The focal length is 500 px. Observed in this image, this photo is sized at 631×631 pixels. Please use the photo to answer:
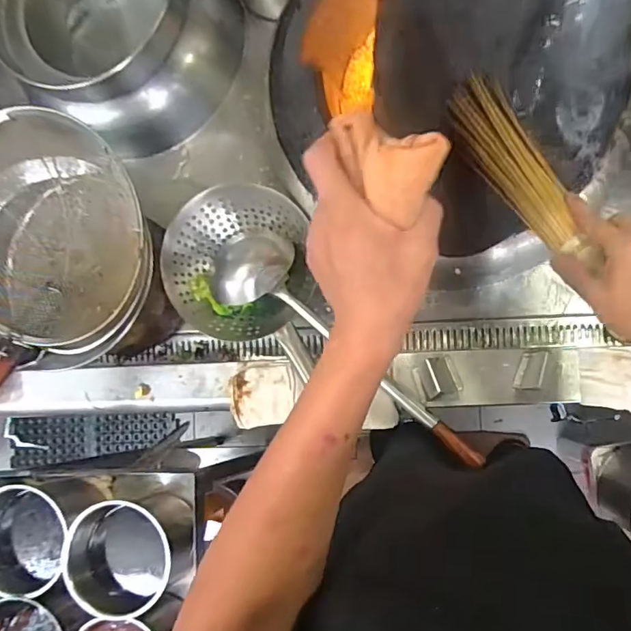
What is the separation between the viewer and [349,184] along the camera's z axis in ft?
1.119

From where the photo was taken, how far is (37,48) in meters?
0.940

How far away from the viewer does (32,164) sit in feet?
2.558

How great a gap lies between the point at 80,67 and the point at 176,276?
43.5cm

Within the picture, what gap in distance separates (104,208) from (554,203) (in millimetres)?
604

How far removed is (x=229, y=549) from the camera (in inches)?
13.53

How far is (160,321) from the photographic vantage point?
0.849m

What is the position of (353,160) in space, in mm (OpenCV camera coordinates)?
(28, -99, 340)

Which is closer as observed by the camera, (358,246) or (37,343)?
(358,246)

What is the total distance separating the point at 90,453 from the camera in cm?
184.3

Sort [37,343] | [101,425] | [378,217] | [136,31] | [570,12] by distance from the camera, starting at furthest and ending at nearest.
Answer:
[101,425]
[136,31]
[37,343]
[570,12]
[378,217]

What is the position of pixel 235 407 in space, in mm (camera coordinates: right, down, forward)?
(-114, 144, 774)

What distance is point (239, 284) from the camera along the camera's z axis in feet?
2.541

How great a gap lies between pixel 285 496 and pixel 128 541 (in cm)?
81.6

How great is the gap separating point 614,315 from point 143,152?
85.1 cm

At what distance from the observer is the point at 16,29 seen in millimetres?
921

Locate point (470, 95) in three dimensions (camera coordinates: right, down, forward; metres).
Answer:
(0.166, -0.224, 0.528)

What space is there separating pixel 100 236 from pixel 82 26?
0.408m

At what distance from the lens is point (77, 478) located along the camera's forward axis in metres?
0.872

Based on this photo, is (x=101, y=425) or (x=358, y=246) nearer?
(x=358, y=246)

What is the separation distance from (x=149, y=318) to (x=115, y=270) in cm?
8.3

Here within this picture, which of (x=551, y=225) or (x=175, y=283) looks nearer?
(x=551, y=225)

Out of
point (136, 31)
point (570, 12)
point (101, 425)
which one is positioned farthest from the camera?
point (101, 425)
